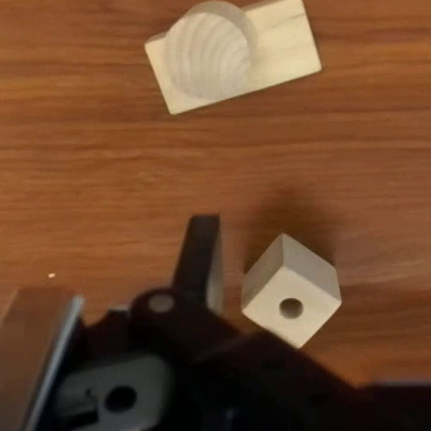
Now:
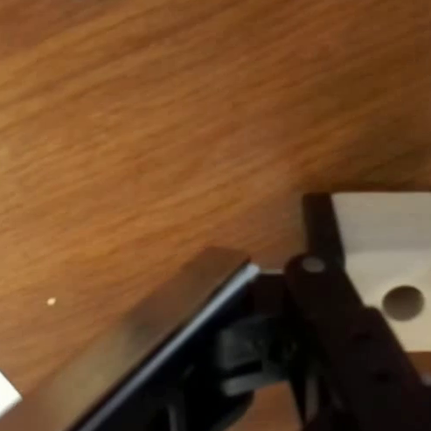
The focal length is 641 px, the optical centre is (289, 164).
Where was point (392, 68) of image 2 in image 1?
[325, 212]
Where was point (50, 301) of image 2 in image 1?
[50, 274]
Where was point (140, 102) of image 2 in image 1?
[172, 176]
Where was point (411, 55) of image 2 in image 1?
[338, 210]
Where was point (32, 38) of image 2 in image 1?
[127, 117]
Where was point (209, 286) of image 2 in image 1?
on the gripper
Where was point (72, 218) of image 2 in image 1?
[94, 227]
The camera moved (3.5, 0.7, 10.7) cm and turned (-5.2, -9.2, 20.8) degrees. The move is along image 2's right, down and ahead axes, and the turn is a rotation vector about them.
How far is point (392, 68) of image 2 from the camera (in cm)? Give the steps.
Match in image 1: (325, 212)
Lens distortion: small
With the camera's turn undone = (325, 212) rotated by (5.2, 9.2, -20.8) degrees = (432, 120)
Parallax in y = 120 - 68 = 52 px
Pixels from centre = 120 - 164 = -44 px
Depth = (focal length * move down - pixels from centre * move ahead) / parallax = (641 * 0.7 - (-44) * 10.7) / 52 = (448.7 - (-470.8)) / 52 = 919.5 / 52 = 17.7 cm
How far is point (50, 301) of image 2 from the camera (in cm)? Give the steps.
Match in image 1: (50, 274)
Lens distortion: small
With the camera's turn undone = (50, 274) rotated by (5.2, 9.2, -20.8) degrees = (203, 268)
Parallax in x = 203 - 50 = 153 px
Pixels from centre = 203 - 289 = -86 px
Depth = (focal length * move right - pixels from centre * move ahead) / parallax = (641 * 3.5 - (-86) * 10.7) / 153 = (2243.5 - (-920.2)) / 153 = 3163.7 / 153 = 20.7 cm
